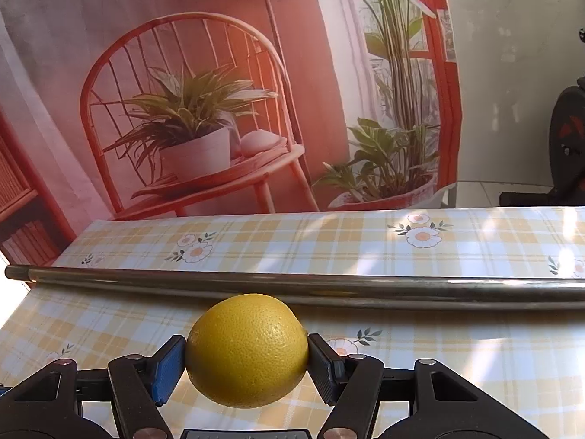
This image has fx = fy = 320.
**Question:** closer to camera: the checked tablecloth @ x=455, y=352 or the lemon @ x=246, y=349?
**Answer:** The lemon

**Question:** Could you tell me the width of the lemon @ x=246, y=349? A rough figure will do.
**Answer:** 47 mm

